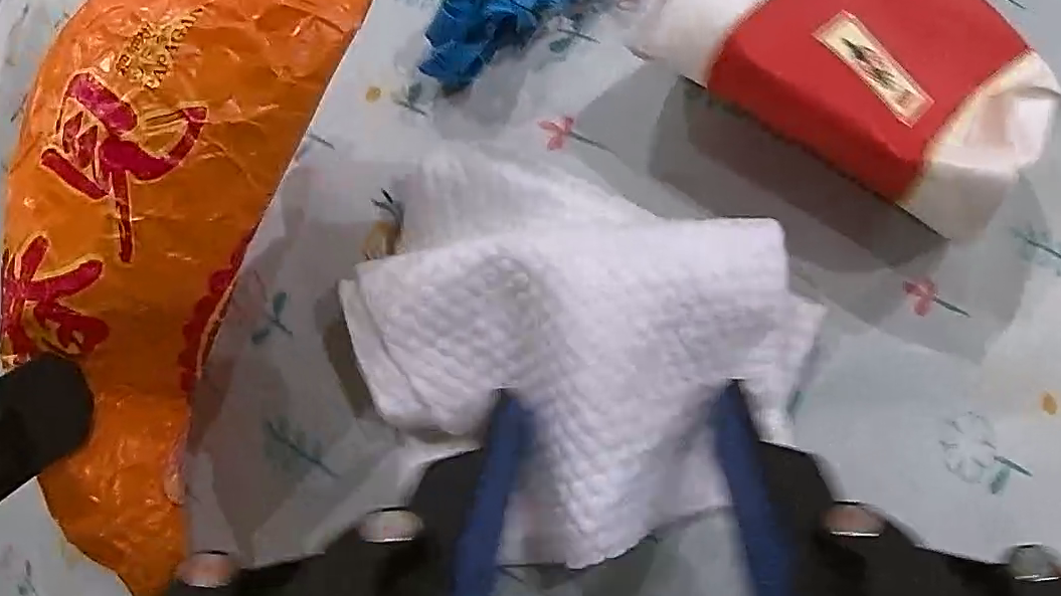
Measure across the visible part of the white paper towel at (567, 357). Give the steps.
Real span ~ 8.1 cm
Edge pixels: (518, 561), (607, 194)
Span in pixels = sqrt((607 - 518)**2 + (561 - 194)**2) = 378 px
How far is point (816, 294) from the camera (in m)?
0.138
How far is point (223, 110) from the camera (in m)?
0.092
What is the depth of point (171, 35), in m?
0.086
